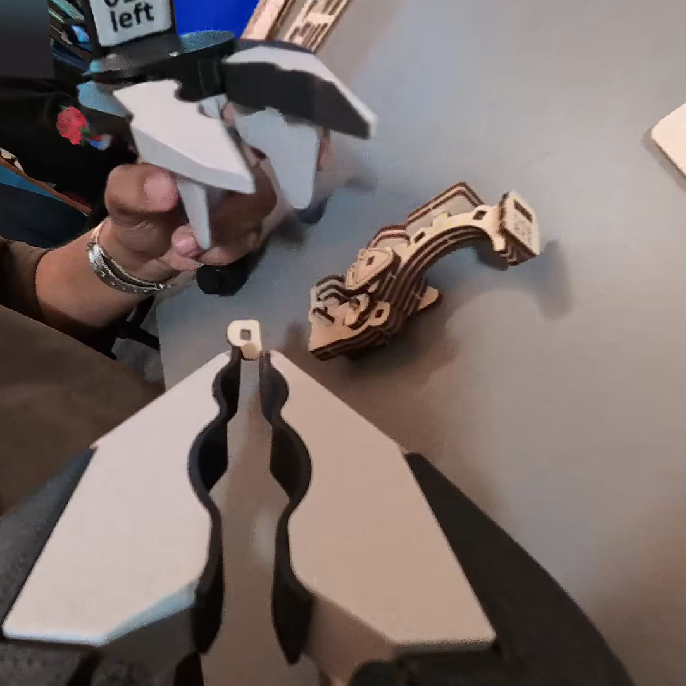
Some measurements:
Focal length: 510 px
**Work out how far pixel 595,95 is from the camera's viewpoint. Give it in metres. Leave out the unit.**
0.188

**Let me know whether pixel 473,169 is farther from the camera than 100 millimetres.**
Yes.

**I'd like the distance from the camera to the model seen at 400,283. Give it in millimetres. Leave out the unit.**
184

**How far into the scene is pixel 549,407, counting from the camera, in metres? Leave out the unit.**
0.146

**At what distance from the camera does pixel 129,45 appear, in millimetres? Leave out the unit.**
260

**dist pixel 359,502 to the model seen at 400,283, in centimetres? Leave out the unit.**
11.2

